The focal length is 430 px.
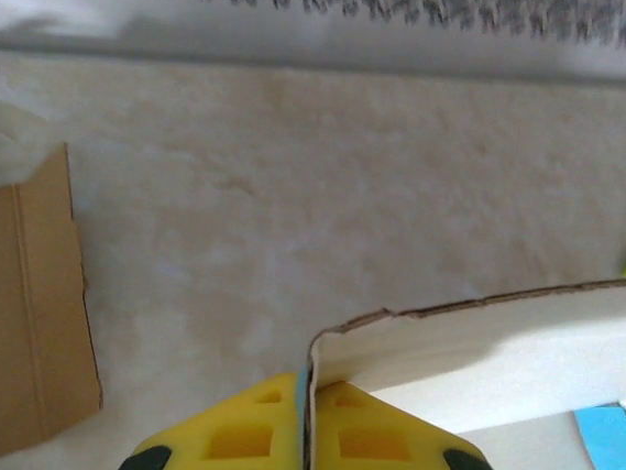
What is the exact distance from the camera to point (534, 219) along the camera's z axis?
0.37 m

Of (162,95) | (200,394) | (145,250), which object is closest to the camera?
(200,394)

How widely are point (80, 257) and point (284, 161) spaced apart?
0.16 meters

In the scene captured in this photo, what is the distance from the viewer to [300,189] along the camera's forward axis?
31.5 centimetres

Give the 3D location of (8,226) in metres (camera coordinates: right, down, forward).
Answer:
(-0.175, -0.005, 0.242)

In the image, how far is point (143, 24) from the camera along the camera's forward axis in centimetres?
33.3

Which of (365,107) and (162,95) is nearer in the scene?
(162,95)

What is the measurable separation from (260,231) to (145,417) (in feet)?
0.43

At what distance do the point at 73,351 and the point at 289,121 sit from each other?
22.5 cm

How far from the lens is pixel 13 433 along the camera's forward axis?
0.20 m

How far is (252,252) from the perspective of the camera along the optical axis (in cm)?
28.1

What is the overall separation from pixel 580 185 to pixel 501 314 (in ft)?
1.29

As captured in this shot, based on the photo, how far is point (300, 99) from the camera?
0.36 metres

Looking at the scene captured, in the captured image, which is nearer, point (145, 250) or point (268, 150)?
point (145, 250)

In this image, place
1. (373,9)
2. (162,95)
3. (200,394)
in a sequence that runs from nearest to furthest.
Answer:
(200,394)
(162,95)
(373,9)

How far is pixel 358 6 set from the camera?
36.3 centimetres

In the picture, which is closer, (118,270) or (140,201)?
(118,270)

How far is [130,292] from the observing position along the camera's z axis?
24.8 cm

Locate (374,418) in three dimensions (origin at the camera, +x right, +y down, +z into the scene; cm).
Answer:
(1.0, 3.1, 7.3)

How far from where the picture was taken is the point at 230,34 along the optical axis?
35.8 centimetres

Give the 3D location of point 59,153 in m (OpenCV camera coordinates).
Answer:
(-0.140, -0.045, 0.235)

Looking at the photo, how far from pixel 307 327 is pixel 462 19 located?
12.54 inches

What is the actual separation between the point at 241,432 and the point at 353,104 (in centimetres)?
33.7
